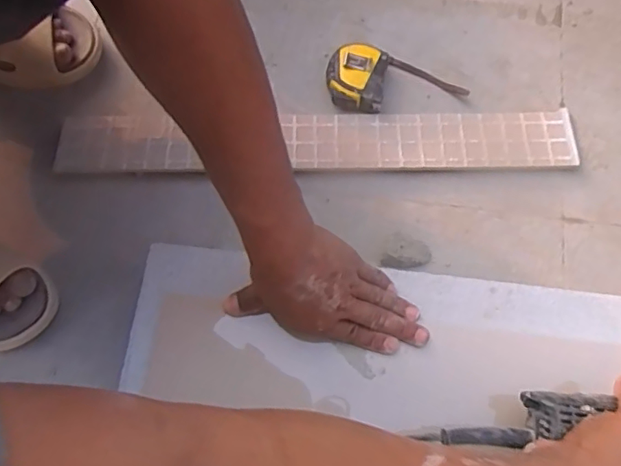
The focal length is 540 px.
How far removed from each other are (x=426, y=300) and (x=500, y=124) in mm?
253

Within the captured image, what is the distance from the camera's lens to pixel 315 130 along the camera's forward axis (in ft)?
2.059

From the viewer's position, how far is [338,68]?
2.071ft

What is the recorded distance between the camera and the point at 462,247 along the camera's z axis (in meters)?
0.596

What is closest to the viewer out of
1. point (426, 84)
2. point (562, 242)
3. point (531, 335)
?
point (531, 335)

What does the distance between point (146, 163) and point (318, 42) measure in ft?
0.867

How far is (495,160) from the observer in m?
0.618

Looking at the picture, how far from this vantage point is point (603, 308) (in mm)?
498

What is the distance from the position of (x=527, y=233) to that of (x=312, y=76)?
31.7 centimetres

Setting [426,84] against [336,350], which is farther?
[426,84]

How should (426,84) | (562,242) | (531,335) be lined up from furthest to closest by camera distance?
(426,84) > (562,242) > (531,335)

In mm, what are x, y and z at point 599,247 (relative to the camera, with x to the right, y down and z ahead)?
(316, 15, 593)

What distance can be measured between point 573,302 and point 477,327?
0.305ft

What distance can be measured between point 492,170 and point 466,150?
3.6 centimetres

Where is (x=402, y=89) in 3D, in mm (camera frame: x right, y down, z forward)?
(113, -175, 661)

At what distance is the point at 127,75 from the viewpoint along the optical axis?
688 mm

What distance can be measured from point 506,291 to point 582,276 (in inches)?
5.02

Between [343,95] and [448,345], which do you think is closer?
[448,345]

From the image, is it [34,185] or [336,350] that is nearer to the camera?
[336,350]

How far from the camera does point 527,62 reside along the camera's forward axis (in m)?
0.669

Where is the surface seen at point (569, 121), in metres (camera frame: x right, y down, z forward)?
(0.304, -0.130, 0.637)

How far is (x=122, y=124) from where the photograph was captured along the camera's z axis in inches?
25.34

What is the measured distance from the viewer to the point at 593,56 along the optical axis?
66.9 cm
